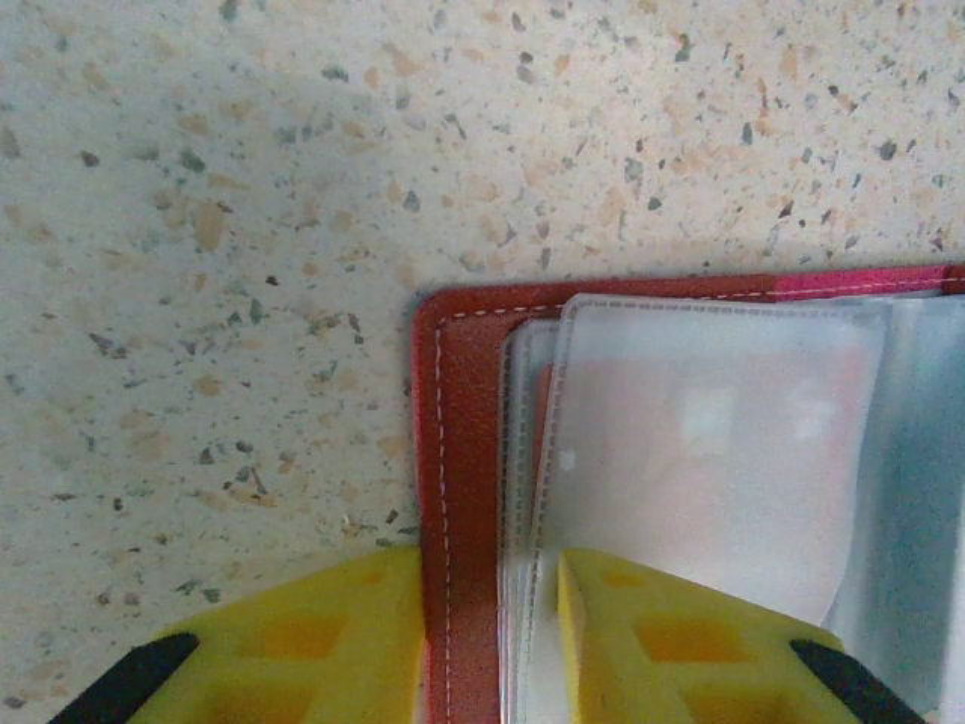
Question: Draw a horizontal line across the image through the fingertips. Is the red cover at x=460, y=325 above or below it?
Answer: Above.

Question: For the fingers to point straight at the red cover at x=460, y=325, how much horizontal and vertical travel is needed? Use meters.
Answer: Left: 0.004 m; up: 0.041 m.

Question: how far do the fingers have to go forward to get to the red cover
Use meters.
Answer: 0.006 m.

